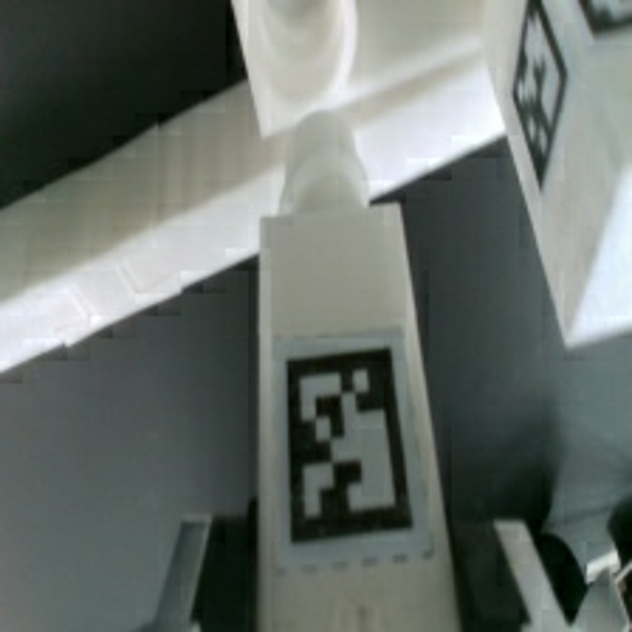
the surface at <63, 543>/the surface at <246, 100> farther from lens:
the surface at <63, 543>
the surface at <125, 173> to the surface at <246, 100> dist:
4.8 cm
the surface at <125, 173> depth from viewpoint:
16.9 cm
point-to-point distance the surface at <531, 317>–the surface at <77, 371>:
27.0 cm
